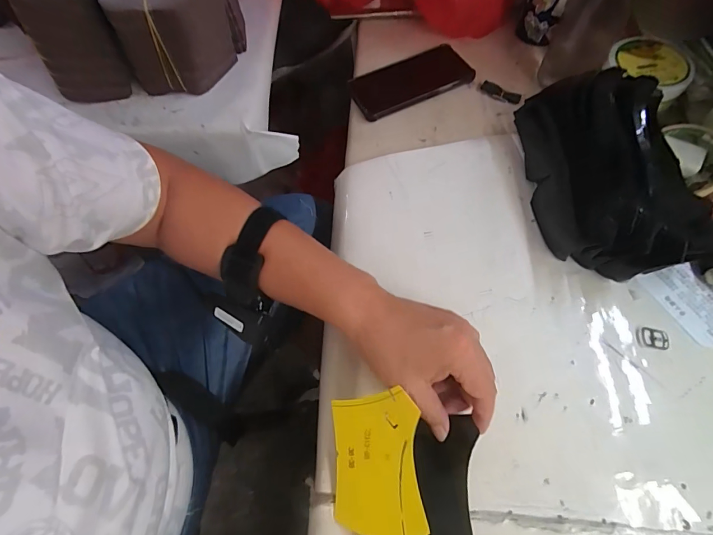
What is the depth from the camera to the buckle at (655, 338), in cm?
37.5
